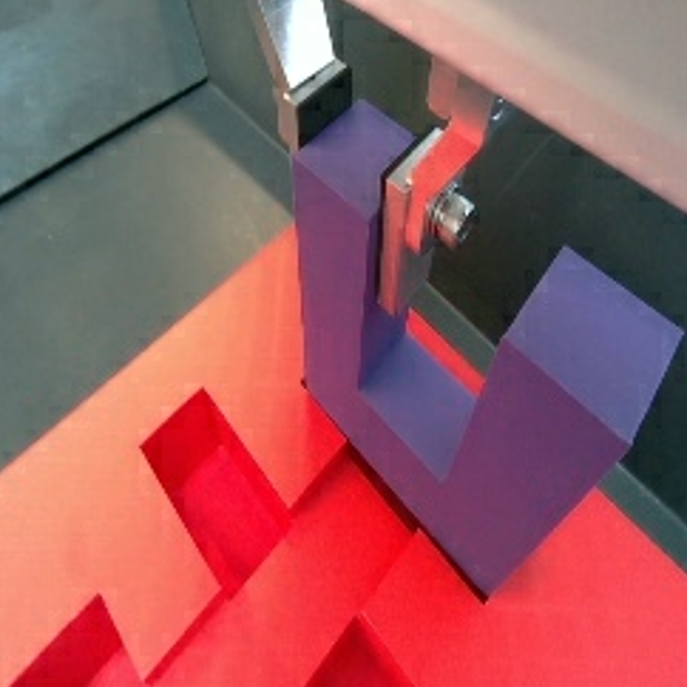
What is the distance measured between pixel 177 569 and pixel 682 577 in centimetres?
19.5

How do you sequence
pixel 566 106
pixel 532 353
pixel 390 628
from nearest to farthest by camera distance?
pixel 566 106 → pixel 532 353 → pixel 390 628

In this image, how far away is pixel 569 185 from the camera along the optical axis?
9.10 inches

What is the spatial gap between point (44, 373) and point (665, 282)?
34.6 cm

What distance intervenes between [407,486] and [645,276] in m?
0.15

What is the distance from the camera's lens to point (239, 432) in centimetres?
19.6

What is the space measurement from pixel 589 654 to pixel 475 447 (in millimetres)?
81

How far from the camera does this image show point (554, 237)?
0.798 ft

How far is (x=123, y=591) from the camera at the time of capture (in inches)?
6.51

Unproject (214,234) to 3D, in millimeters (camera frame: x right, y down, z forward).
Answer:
(-96, -61, 325)

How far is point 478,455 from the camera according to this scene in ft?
0.44

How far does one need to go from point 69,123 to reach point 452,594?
1.265 feet

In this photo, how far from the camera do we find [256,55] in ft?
1.14

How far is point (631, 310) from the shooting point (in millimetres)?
110

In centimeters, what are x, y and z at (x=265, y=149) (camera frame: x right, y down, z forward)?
(-6.6, -12.3, 37.1)

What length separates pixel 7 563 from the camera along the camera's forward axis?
0.17m

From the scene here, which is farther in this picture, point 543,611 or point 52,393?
point 52,393

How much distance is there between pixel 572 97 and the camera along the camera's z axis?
6.4cm

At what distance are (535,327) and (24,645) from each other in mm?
188

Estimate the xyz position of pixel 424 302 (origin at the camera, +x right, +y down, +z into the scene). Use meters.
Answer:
(0.054, -0.021, 0.298)

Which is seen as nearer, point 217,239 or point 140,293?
point 140,293

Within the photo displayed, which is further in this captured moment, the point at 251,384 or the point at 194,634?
the point at 251,384

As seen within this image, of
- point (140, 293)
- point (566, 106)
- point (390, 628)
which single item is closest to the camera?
point (566, 106)
